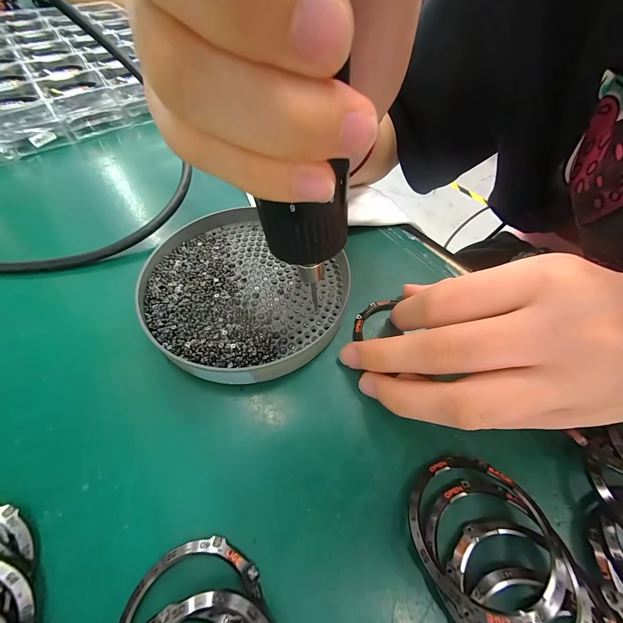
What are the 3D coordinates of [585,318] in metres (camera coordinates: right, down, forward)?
(0.087, 0.002, 0.088)

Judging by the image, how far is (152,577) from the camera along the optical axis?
3.80 inches

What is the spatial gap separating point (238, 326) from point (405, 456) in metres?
0.099

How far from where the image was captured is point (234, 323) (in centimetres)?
14.3

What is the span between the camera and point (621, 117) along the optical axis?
0.159 m

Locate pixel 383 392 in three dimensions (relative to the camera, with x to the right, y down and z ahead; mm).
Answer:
(31, 35, 117)

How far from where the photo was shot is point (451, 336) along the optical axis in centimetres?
10.4

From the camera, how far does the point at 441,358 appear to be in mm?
103

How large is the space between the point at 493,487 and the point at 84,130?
41.4cm

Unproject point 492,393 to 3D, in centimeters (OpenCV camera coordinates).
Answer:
(6.2, 2.8, 9.4)

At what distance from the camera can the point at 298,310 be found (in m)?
0.152

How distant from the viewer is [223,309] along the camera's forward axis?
148 millimetres

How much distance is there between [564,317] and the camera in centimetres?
9.0

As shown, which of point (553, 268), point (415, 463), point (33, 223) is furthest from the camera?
point (33, 223)

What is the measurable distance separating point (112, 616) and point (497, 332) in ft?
0.528

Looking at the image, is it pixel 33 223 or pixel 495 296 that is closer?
pixel 495 296

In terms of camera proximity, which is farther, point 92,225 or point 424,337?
point 92,225

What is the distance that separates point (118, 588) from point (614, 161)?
1.032 ft

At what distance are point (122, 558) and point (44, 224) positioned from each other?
41.7 centimetres

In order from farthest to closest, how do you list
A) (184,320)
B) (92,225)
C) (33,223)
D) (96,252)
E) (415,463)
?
(92,225), (33,223), (96,252), (184,320), (415,463)

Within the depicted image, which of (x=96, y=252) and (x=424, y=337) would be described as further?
(x=96, y=252)

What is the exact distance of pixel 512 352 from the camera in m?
0.093
